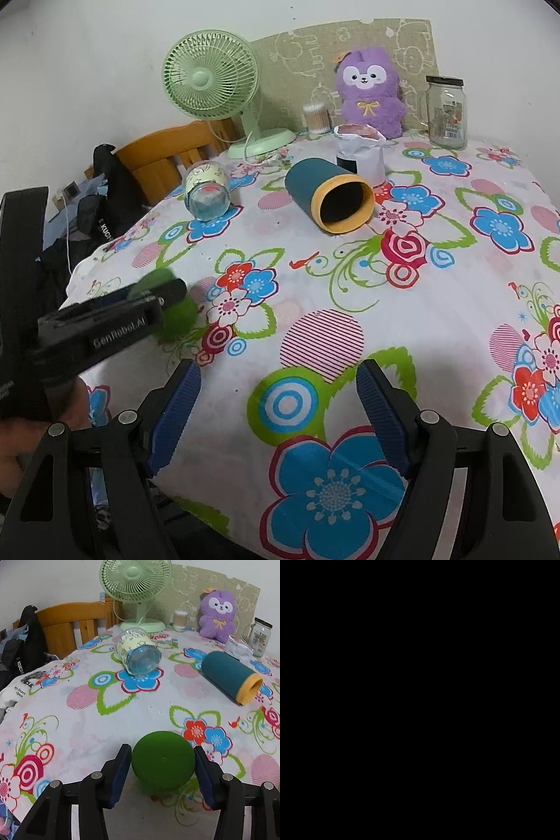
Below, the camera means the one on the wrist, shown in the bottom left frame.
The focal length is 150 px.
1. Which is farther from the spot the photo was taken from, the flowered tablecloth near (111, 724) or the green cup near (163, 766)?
The flowered tablecloth.
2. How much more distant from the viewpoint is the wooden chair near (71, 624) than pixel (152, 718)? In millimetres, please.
472 millimetres.
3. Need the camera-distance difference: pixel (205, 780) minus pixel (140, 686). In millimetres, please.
-169 millimetres.
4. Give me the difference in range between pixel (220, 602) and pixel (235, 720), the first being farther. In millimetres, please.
200 millimetres.
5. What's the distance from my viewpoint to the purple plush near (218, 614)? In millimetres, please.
398 millimetres.
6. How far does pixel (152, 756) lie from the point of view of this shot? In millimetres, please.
104 millimetres.
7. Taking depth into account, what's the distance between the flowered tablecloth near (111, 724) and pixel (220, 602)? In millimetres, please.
534 millimetres.
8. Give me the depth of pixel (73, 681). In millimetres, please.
260 millimetres.
